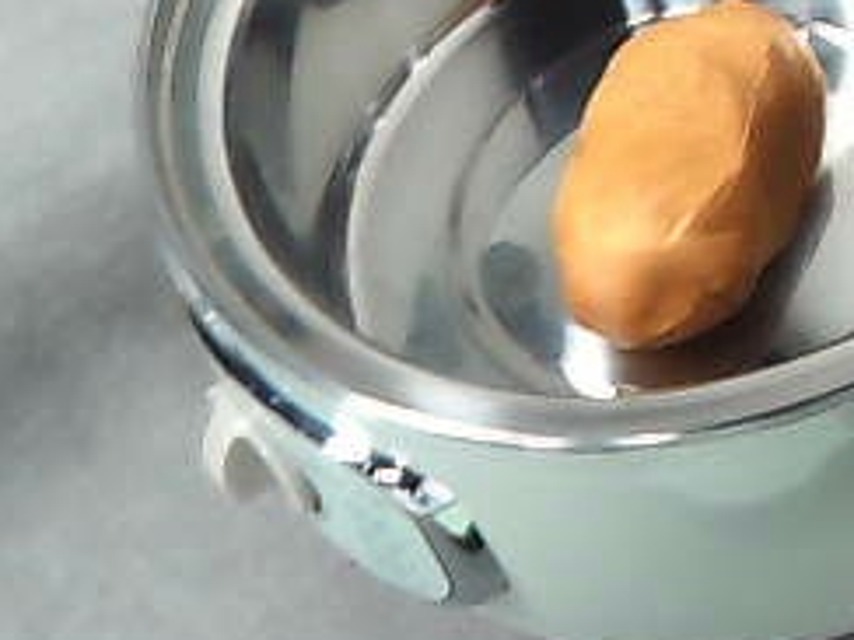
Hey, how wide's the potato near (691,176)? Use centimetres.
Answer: 6.1
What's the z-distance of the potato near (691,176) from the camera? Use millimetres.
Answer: 366
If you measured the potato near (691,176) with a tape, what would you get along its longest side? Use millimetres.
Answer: 89
